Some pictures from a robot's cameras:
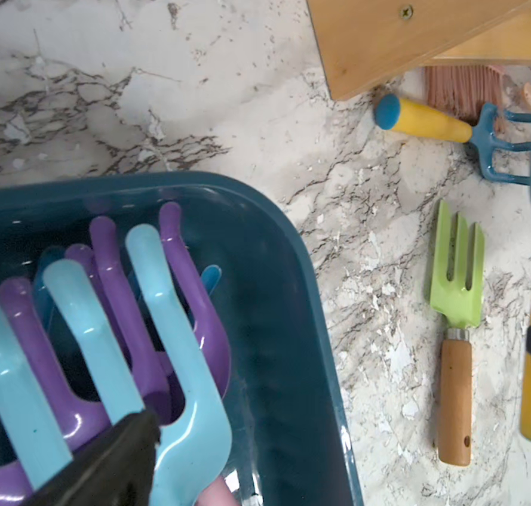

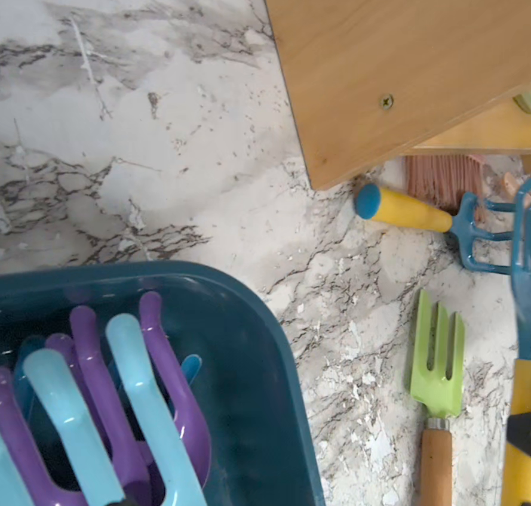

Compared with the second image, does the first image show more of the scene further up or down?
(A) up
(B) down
(B)
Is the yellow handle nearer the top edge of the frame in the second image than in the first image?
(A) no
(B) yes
(A)
